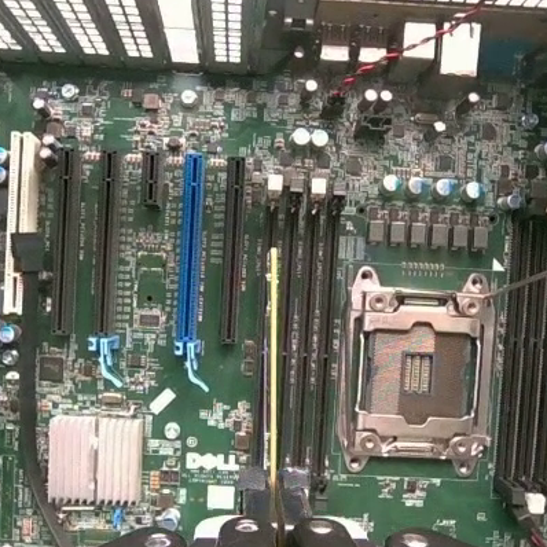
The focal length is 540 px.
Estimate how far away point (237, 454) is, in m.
0.273
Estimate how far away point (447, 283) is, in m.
0.271
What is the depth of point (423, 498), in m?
0.275
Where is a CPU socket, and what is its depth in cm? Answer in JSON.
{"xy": [415, 347], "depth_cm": 26.9}
